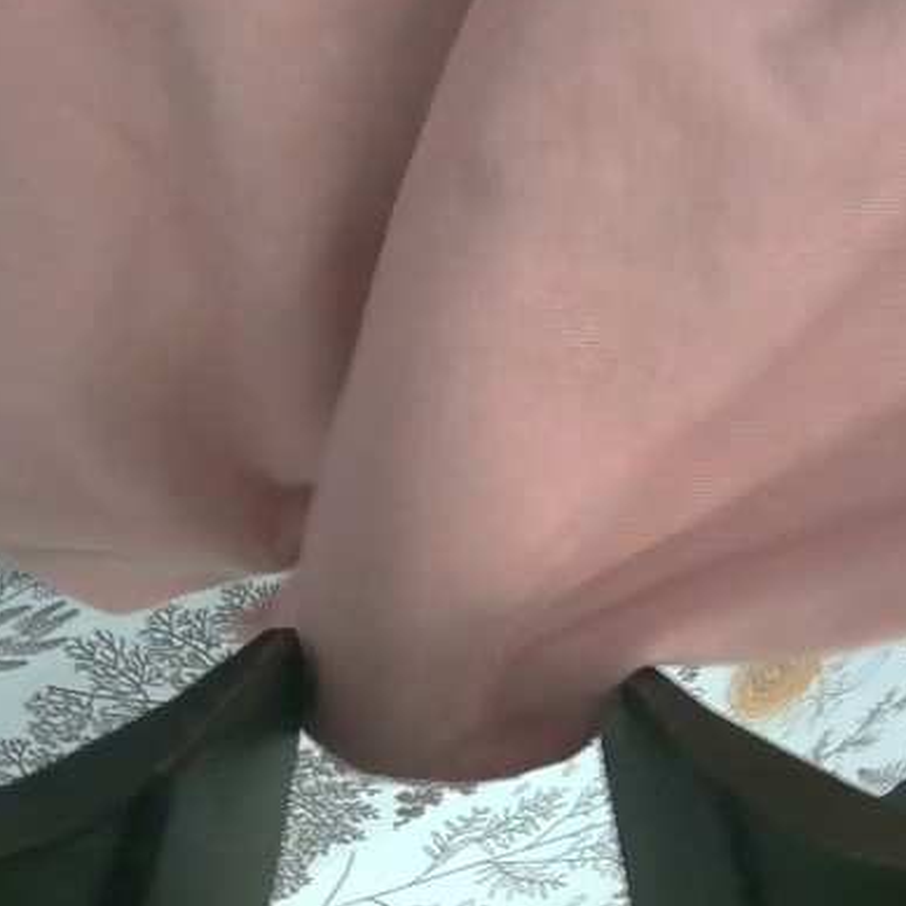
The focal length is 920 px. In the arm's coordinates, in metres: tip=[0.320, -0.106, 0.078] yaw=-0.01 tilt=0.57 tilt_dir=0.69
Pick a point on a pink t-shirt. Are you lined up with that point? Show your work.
Pink t-shirt: pixel (448, 677)
Spot straight below the gripper: (441, 653)
Error right in the picture ≈ -0.006 m
Error up in the picture ≈ 0.009 m, ignoring height (the point only appears below the landing spot because of the viewpoint)
Picture right, in the arm's axes = (cos(yaw), sin(yaw)) = (cos(-0.01), sin(-0.01)) = (1.000, -0.010)
Picture up, in the arm's axes = (-sin(yaw), cos(yaw)) = (0.010, 1.000)
Move = error right × picture right + error up × picture up = -0.006 × (1.000, -0.010) + 0.009 × (0.010, 1.000) = (-0.006, 0.009) m
Target = tip + move = (0.320, -0.106) + (-0.006, 0.009) = (0.314, -0.097) m
Length of the move = √((-0.006)² + 0.009²) = 0.011 m
Lined up (within 0.02 m)? 0.011 < 0.02, so yes
